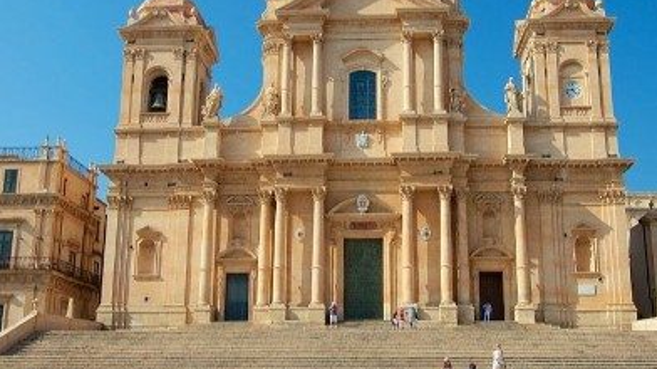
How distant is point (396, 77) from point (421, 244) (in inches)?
285

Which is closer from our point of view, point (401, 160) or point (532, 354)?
point (532, 354)

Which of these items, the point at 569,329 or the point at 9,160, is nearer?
the point at 569,329

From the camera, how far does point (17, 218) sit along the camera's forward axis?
39.7 m

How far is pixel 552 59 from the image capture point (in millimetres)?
35238

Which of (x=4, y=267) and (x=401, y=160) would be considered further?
(x=4, y=267)

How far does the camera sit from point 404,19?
3487 cm

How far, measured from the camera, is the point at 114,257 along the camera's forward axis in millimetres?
34172

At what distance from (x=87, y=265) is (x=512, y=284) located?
23.0 m

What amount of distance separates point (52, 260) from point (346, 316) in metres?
15.3

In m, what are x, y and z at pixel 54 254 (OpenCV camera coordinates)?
(-13.02, 3.32, 39.76)

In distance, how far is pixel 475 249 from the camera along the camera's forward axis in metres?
33.1

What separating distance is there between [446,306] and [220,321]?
9031mm

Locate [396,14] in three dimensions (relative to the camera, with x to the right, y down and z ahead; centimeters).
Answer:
(288, -717, 3504)

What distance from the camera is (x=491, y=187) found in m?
33.5

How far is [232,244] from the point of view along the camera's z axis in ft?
111

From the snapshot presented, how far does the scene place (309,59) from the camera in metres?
35.2

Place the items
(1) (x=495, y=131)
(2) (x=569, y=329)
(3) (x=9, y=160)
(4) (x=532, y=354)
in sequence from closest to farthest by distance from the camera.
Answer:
(4) (x=532, y=354) < (2) (x=569, y=329) < (1) (x=495, y=131) < (3) (x=9, y=160)

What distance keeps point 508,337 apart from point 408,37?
14022 mm

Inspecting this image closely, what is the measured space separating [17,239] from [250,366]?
21.4 m

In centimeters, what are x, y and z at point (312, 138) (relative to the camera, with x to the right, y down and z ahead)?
(-63, -186, 3359)

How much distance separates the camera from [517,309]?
104 feet

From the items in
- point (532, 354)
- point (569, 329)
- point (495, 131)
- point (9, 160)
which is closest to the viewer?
point (532, 354)
